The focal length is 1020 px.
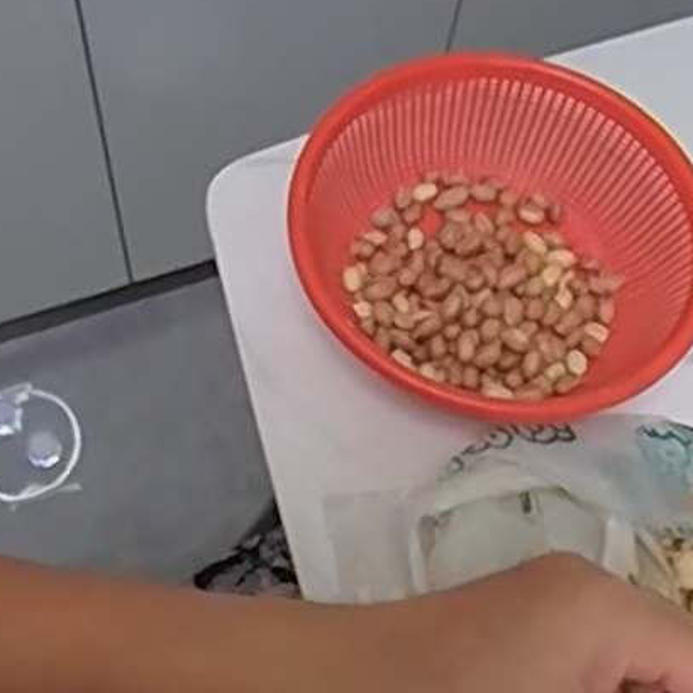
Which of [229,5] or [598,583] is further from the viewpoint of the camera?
[229,5]

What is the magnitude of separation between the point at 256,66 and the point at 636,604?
82.7cm

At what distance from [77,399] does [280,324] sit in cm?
86.5

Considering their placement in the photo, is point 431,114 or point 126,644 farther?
point 431,114

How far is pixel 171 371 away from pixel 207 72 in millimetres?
423

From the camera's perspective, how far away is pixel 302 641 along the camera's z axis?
29.4 centimetres

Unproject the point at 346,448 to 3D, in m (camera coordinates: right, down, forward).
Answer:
(0.000, 0.044, 0.445)

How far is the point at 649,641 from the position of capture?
287 mm

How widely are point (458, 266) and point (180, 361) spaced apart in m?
0.86

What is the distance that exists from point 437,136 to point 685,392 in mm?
169

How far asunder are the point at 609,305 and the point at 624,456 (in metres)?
0.10

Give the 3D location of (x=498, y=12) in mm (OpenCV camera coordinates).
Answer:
(157, -344, 1047)

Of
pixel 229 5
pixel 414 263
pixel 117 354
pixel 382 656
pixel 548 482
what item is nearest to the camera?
pixel 382 656

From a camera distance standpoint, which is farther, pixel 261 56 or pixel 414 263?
pixel 261 56

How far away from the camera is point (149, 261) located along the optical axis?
1.22 metres

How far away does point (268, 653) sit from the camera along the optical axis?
29.1cm

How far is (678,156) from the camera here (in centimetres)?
45.5

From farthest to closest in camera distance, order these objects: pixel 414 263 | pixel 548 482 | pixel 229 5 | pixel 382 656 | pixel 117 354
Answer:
pixel 117 354
pixel 229 5
pixel 414 263
pixel 548 482
pixel 382 656

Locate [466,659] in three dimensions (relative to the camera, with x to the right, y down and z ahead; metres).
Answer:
(0.033, 0.085, 0.283)

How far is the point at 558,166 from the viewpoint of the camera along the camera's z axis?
0.50 meters

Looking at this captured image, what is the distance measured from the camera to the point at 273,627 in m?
0.29

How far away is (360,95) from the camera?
1.502 feet

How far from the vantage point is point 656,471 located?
0.41 m
